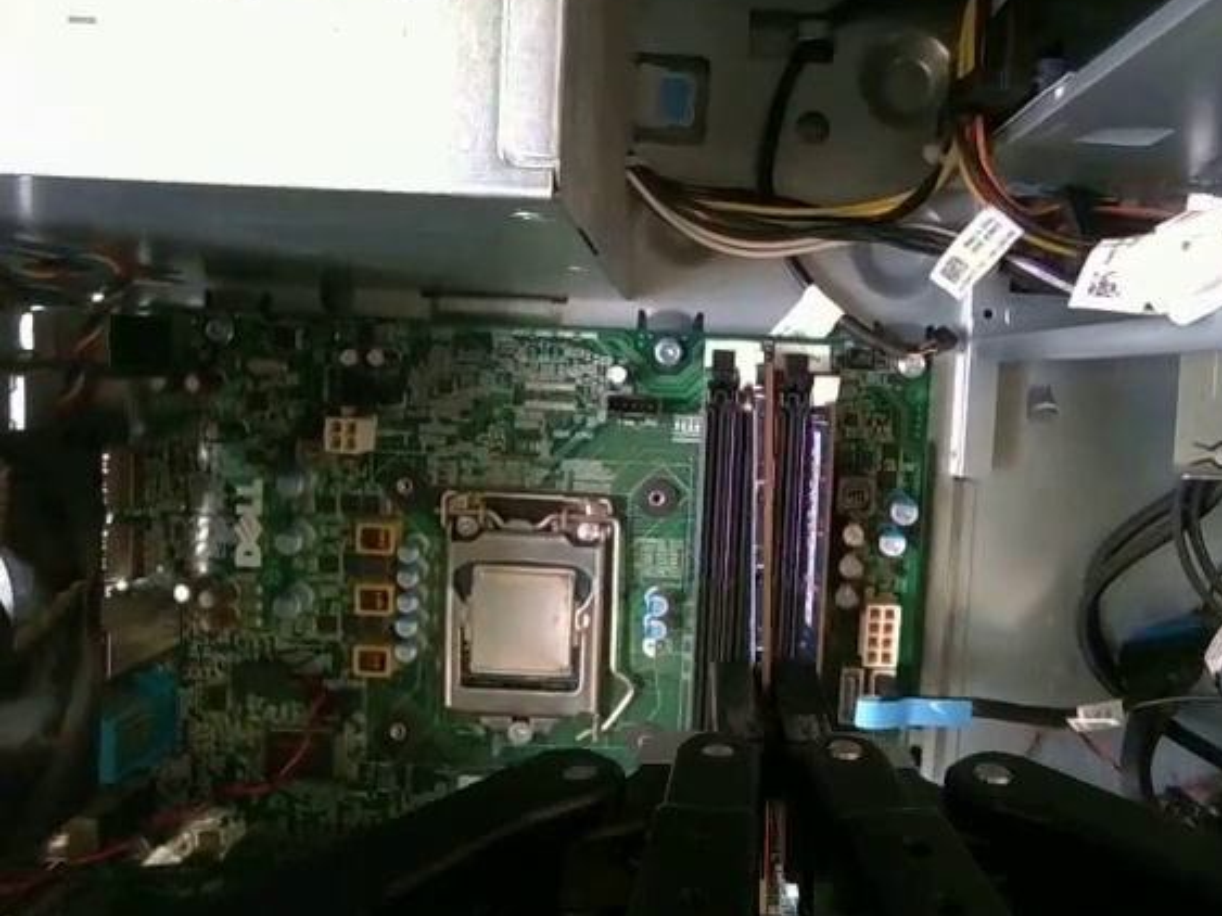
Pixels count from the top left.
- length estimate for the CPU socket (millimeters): 67
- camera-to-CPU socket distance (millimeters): 252
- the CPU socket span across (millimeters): 48
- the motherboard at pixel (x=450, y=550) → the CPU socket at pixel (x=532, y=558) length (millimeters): 24
